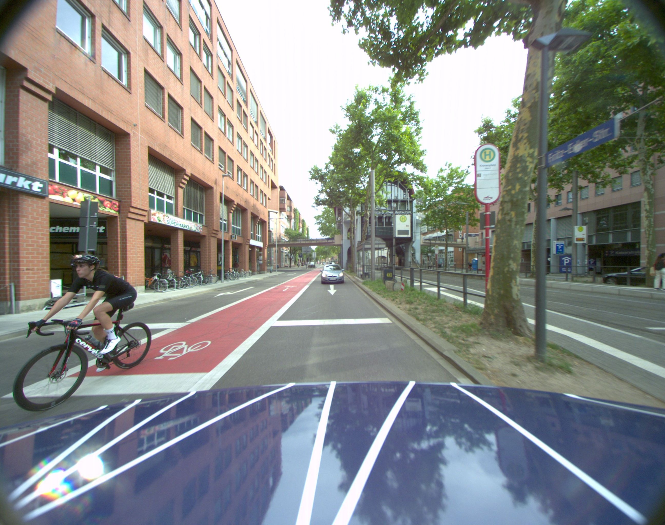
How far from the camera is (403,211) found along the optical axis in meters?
37.9

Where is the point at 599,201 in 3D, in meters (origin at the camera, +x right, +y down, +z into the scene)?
(26.71, -6.35, 23.47)

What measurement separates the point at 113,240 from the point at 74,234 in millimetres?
1930

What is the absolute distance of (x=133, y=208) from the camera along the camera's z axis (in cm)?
1075

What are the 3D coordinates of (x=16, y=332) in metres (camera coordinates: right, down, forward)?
(-7.84, 1.67, 5.77)

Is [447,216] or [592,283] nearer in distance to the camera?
[592,283]

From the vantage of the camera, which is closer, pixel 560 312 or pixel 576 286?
pixel 560 312

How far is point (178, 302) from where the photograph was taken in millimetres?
10812

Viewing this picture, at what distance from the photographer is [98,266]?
538 inches

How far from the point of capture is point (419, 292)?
10.1 m

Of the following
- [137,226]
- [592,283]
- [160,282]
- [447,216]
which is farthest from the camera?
[447,216]

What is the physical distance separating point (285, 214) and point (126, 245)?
59.0m

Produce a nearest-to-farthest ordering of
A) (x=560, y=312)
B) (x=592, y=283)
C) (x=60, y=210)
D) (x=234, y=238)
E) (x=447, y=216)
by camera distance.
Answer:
(x=560, y=312), (x=60, y=210), (x=592, y=283), (x=234, y=238), (x=447, y=216)

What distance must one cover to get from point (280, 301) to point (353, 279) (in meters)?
10.8

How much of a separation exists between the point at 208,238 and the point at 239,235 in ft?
22.3

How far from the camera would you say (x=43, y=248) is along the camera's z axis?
7632mm

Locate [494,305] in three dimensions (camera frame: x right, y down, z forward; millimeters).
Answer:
(2968, 747, 4329)

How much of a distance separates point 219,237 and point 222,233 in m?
1.79

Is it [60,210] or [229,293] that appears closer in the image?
[60,210]

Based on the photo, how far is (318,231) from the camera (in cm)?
6315

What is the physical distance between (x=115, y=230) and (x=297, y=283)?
38.1ft

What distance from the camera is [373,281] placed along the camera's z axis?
14939 mm

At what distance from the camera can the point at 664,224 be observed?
62.4 feet
